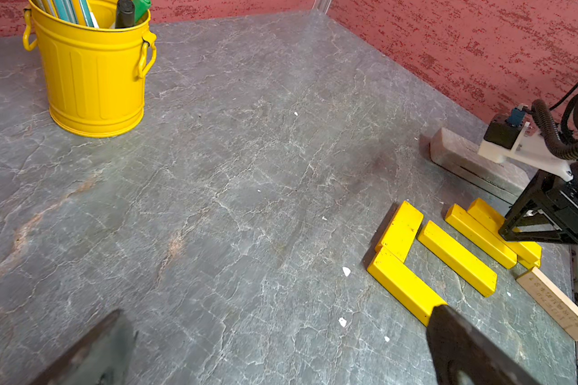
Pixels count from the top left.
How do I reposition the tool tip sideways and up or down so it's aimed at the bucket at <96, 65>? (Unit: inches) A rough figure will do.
7 inches to the left and 1 inch up
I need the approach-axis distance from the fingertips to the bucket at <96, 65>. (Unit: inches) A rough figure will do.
8 inches
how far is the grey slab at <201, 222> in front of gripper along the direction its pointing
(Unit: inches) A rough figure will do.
7 inches
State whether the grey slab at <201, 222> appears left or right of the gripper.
left
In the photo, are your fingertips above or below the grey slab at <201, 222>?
below
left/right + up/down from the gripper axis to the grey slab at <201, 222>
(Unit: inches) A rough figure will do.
3 inches to the left; 4 inches down
